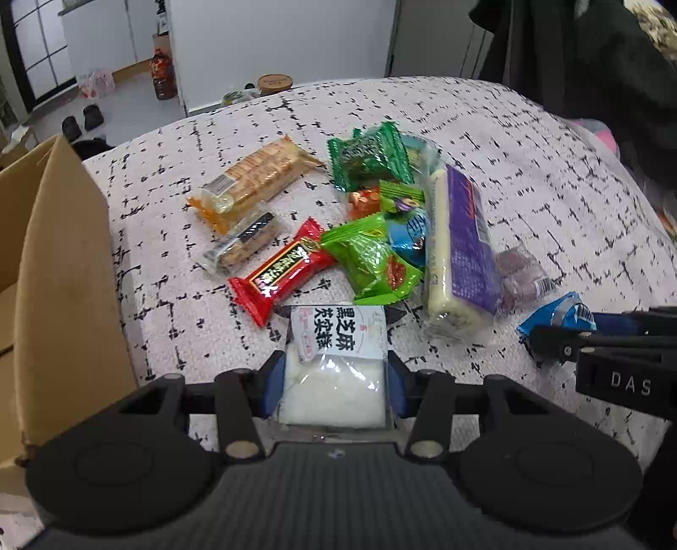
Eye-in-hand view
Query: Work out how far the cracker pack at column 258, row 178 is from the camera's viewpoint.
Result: That's 21.1 centimetres.
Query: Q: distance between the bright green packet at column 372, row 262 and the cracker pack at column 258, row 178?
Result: 10.7 centimetres or so.
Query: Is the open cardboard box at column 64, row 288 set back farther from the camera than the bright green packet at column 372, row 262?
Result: no
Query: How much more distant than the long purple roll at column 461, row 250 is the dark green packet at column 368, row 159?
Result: The dark green packet at column 368, row 159 is farther by 4.5 centimetres.
